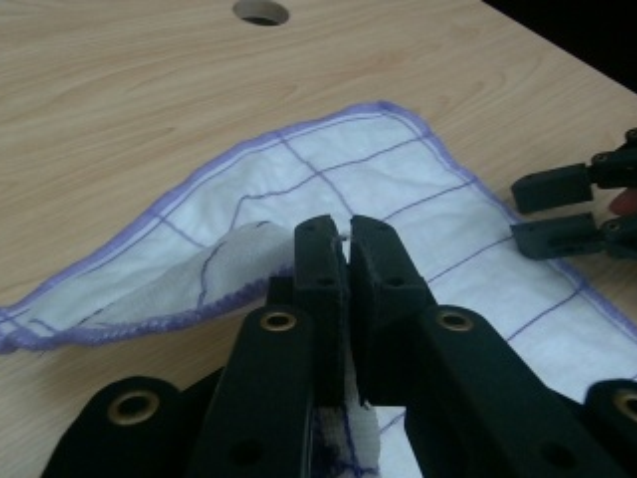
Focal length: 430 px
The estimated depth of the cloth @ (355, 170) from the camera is 27.1 centimeters.
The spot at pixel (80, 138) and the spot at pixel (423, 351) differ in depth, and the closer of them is the spot at pixel (423, 351).
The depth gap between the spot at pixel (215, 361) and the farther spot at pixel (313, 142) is 9.8 centimeters.
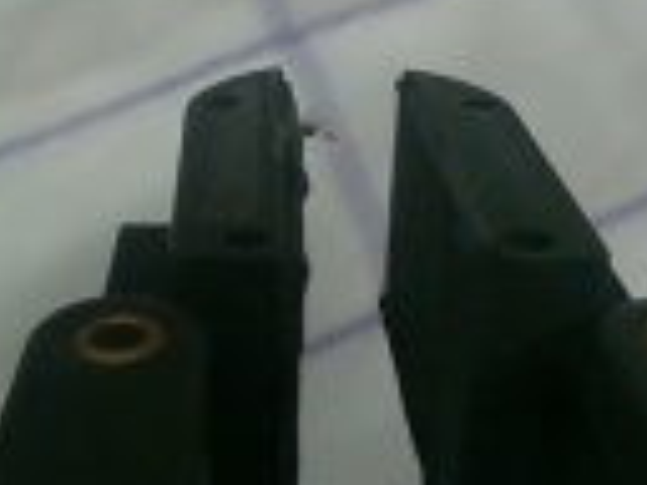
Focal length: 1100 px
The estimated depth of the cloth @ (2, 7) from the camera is 16.7 centimeters.
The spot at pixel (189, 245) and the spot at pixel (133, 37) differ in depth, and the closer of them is the spot at pixel (189, 245).
